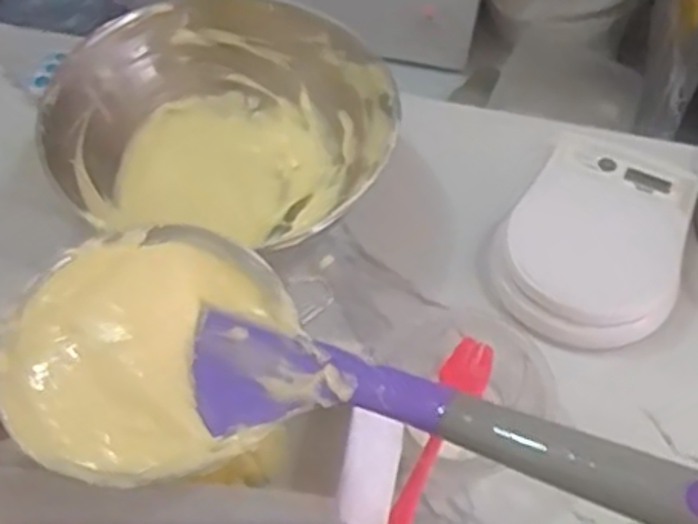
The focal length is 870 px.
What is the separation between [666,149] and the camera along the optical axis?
0.756m

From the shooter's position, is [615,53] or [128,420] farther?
[615,53]

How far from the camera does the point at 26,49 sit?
2.678ft

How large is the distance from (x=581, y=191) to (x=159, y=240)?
0.376 meters

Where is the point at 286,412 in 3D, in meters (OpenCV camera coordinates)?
(-0.030, 0.072, 0.409)

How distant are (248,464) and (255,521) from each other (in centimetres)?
6.2

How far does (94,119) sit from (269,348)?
0.347 m

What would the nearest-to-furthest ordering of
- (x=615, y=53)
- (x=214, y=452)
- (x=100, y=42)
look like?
(x=214, y=452) → (x=100, y=42) → (x=615, y=53)

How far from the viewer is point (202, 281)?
469mm

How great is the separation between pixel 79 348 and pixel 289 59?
39.2 cm

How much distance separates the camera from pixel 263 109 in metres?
0.764

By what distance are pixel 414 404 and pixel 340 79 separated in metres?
0.402

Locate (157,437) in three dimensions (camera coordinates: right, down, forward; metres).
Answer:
(-0.091, 0.083, 0.407)

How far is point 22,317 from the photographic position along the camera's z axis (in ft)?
1.473

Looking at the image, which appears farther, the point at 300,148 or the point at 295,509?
the point at 300,148

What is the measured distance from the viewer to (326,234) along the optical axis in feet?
2.317

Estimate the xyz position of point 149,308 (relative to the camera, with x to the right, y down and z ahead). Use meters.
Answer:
(-0.104, 0.024, 0.451)

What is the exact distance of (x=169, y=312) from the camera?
17.79 inches

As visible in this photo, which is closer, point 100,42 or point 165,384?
point 165,384

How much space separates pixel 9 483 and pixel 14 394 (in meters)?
0.087

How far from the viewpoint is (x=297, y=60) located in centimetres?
74.6

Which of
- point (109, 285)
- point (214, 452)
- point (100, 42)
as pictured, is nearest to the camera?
point (214, 452)

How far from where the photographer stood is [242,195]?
2.377 feet
